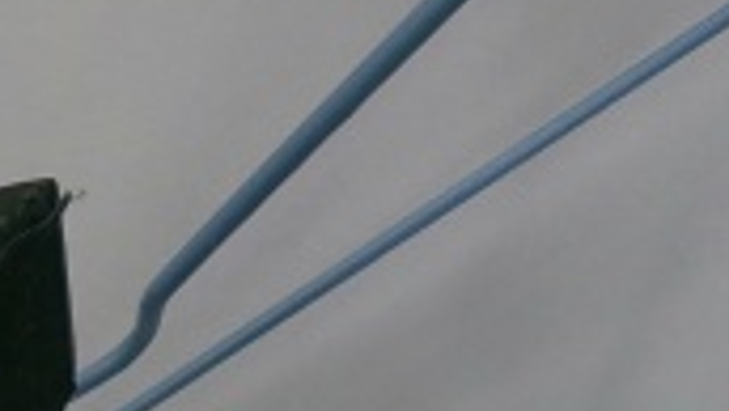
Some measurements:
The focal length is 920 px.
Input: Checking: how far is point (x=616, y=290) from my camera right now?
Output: Around 0.217 metres.
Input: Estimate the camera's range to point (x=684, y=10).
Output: Around 0.247 metres.
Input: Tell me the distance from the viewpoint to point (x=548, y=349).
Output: Around 0.215 metres.
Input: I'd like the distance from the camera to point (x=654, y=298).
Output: Around 0.213 metres.
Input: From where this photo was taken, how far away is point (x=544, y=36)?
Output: Around 0.256 metres.
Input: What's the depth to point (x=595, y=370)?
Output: Around 0.210 metres.
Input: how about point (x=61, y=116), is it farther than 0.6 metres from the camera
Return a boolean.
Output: False
